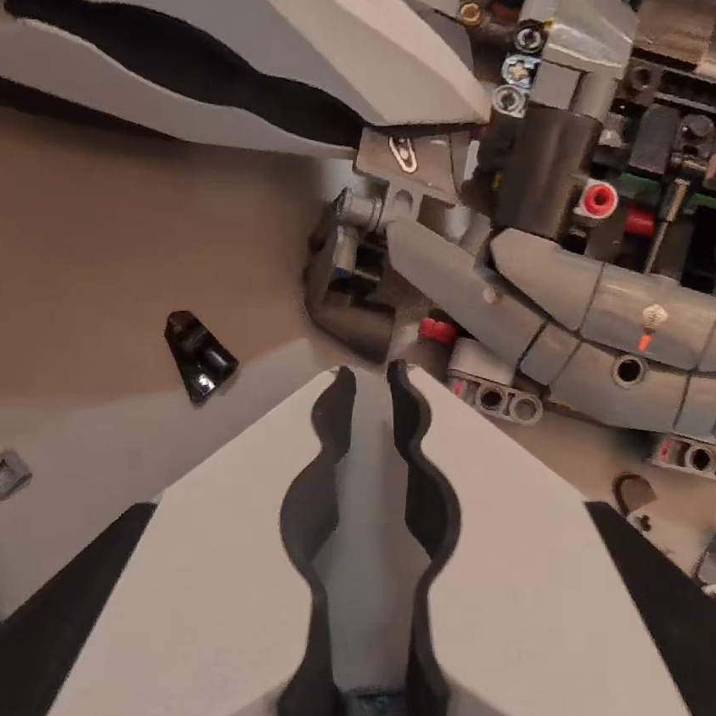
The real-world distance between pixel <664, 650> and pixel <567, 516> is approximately 23 mm.
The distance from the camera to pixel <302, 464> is 101 mm.
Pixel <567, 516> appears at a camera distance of 90 mm.
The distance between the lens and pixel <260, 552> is 84 mm.
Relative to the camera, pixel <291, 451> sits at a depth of 104 mm.
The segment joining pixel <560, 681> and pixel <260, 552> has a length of 39 mm.
